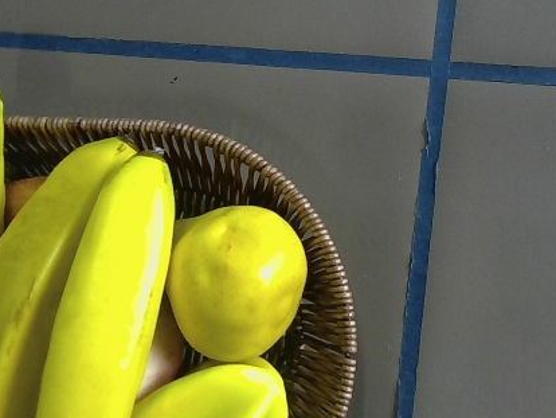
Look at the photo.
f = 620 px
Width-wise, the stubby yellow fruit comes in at 65 millimetres.
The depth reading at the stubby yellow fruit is 281 millimetres.
